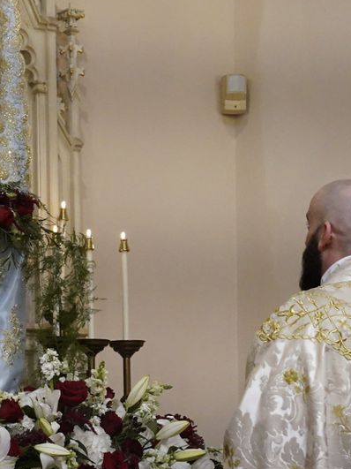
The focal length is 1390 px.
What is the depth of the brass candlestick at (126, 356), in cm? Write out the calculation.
Endpoints: (140, 339), (123, 397)
Physical size: about 22.1 cm
Size in pixels = sqrt((140 - 123)^2 + (397 - 339)^2) = 60 px
Depth = focal length * physical size / size in pixels = 1390 * 22.1 / 60 = 512.0 cm
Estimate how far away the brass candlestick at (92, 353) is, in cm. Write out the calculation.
Endpoints: (89, 337), (89, 374)
Physical size: about 13.9 cm
Size in pixels = 374 - 337 = 37 px
Depth = focal length * physical size / size in pixels = 1390 * 13.9 / 37 = 522.2 cm
